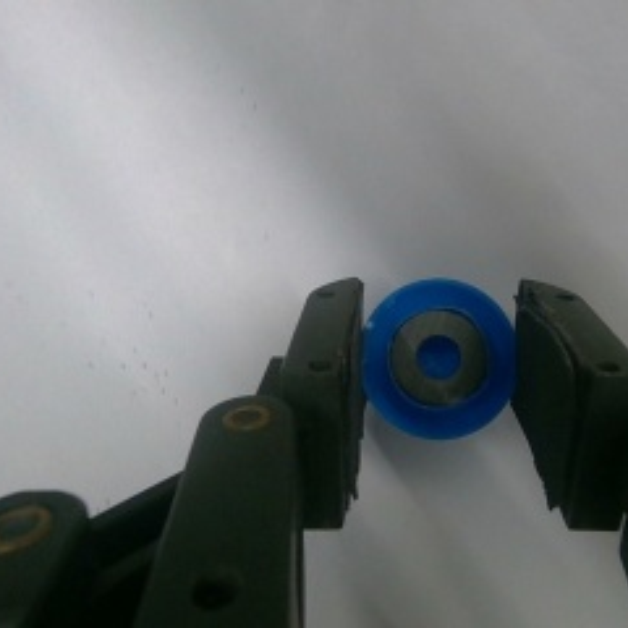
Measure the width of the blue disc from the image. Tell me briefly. About 0.9 inches, judging by the image.
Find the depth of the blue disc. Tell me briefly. Approximately 3.5 inches.
